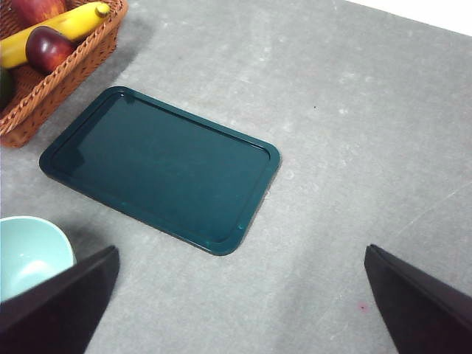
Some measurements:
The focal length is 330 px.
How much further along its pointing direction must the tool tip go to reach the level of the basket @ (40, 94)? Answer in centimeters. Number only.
30
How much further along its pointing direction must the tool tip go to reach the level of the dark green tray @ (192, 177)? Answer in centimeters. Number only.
28
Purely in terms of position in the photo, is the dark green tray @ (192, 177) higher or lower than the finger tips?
higher
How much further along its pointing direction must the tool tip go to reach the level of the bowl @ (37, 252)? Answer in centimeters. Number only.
19
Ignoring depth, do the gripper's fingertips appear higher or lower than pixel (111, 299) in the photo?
higher
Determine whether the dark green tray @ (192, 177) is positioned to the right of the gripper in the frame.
no
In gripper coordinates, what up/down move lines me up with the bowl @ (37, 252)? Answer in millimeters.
128 down
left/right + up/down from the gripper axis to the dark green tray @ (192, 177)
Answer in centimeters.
6 left, 8 down
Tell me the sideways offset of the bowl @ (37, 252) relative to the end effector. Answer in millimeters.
214 left
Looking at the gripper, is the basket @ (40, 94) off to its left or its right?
left
